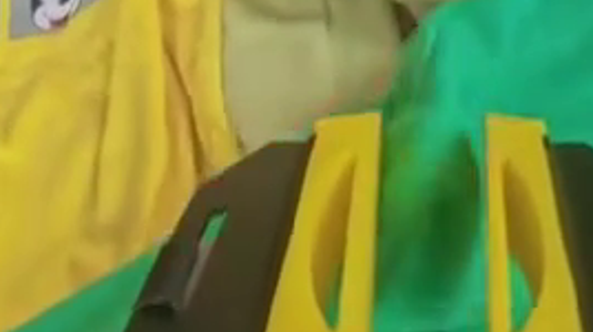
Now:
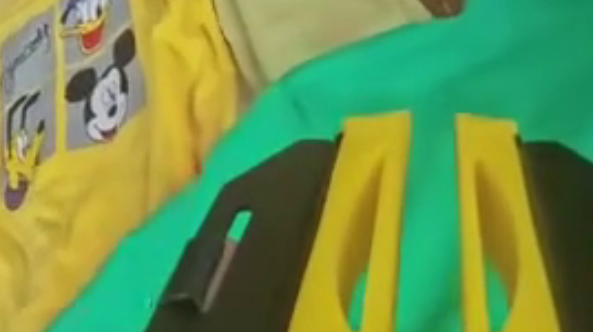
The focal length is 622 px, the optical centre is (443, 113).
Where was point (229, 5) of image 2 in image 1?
out of view
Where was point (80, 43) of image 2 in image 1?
out of view
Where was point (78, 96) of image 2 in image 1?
out of view
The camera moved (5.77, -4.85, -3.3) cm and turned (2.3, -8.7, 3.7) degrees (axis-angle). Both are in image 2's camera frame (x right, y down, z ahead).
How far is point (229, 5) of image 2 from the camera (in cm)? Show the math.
In image 1: out of view, so can't triangulate
Estimated depth ≈ 42.7 cm
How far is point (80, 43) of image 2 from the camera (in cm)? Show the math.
In image 1: out of view, so can't triangulate
Estimated depth ≈ 51.5 cm
